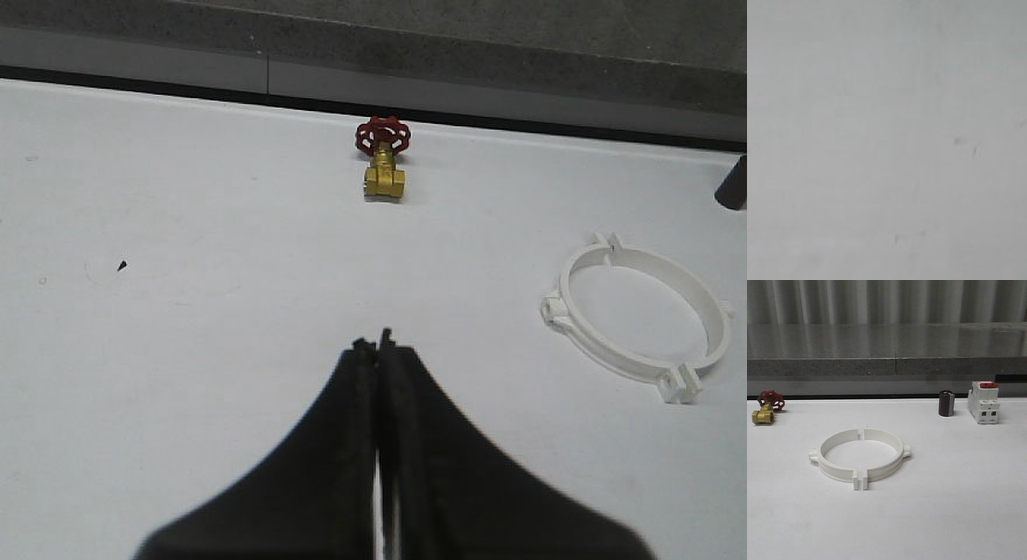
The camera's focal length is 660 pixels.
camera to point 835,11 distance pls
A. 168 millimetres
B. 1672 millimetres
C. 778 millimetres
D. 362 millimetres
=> D
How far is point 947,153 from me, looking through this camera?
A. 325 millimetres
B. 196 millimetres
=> A
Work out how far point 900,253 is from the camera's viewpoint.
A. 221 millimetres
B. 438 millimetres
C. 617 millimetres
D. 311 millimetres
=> D
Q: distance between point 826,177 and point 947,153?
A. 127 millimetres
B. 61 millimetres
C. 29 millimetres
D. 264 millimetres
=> B
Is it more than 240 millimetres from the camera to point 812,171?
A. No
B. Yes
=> B
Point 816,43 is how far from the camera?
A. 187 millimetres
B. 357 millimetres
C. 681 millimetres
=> B
